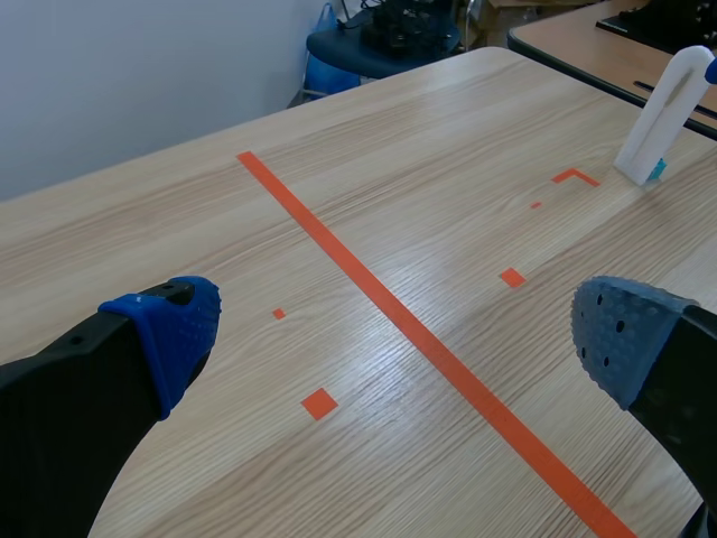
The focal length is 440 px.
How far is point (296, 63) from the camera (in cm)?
176.0
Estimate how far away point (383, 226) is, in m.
0.455
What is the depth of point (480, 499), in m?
0.286
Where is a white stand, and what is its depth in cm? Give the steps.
Position in the image: (661, 112)
Opposite edges: (647, 101), (684, 124)
Apparent span = √((684 - 647)² + (124 - 101)²) = 44 px
True span ≈ 4.5 cm
Depth = focal length · true span / apparent span = 440 · 4.5 / 44 = 45.0 cm
